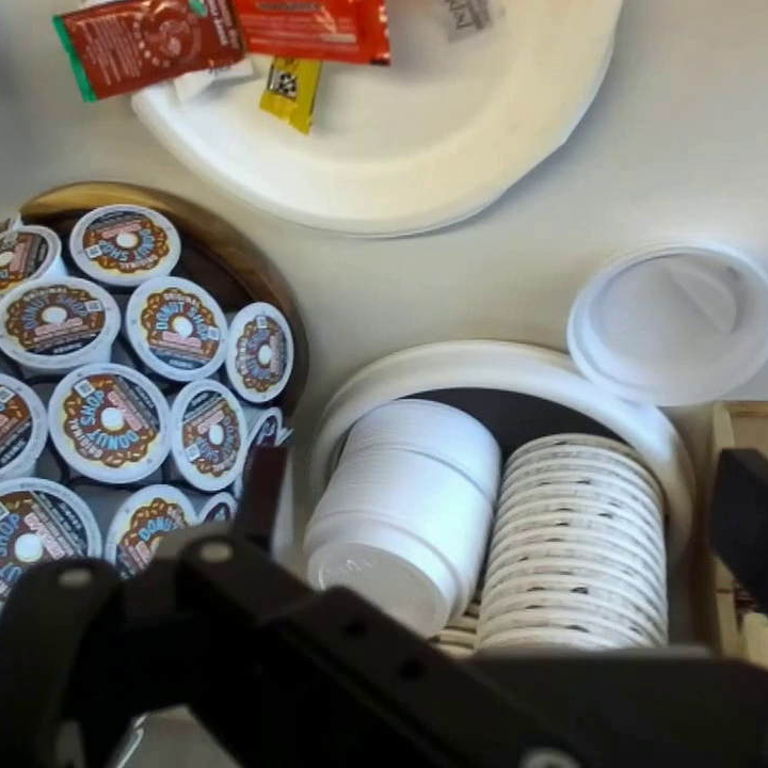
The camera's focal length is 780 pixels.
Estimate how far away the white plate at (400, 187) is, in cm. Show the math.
Actual size ≈ 18.4 cm
Edges: (217, 187), (615, 41)
Apparent size = √((615 − 217)² + (187 − 41)²) = 424 px
Depth = focal length × actual size ÷ apparent size = 780 × 18.4 ÷ 424 = 33.8 cm
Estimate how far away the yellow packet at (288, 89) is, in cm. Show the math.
Actual size ≈ 2.7 cm
Edges: (283, 120), (295, 58)
Apparent size = √((295 − 283)² + (120 − 58)²) = 63 px
Depth = focal length × actual size ÷ apparent size = 780 × 2.7 ÷ 63 = 33.4 cm
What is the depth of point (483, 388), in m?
0.419
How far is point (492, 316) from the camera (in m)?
0.415
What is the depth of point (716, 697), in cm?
8.9
